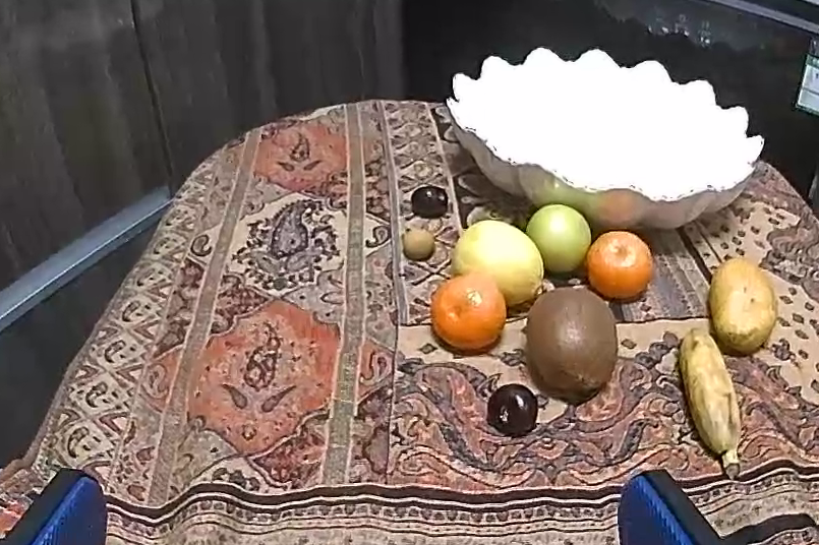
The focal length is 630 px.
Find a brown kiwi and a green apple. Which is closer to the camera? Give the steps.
Brown kiwi: pixel (571, 344), depth ~ 33.2 cm
Green apple: pixel (559, 239), depth ~ 42.0 cm
Comparison: 33.2 < 42.0
Closer: brown kiwi
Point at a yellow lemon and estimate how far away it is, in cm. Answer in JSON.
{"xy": [500, 262], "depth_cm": 39.2}
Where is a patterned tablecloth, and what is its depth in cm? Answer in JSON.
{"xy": [370, 542], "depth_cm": 28.7}
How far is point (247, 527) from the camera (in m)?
0.297
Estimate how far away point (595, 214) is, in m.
0.432
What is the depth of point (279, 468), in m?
0.327
